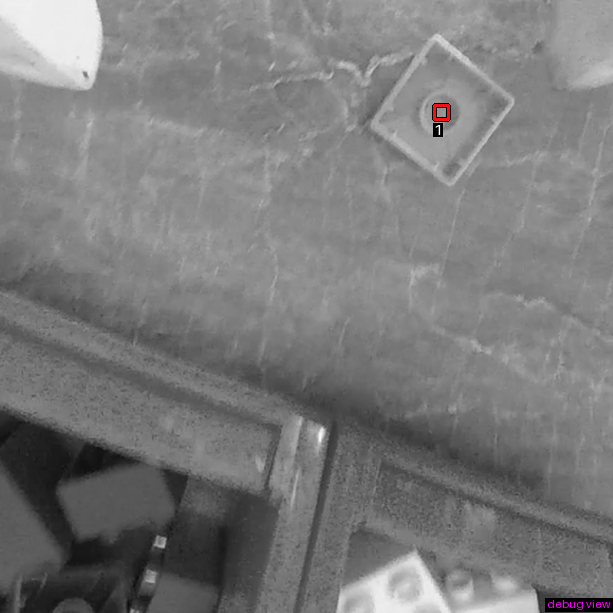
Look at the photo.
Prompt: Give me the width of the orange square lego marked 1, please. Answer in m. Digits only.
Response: 0.033

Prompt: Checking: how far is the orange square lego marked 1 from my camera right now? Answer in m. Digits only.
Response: 0.172

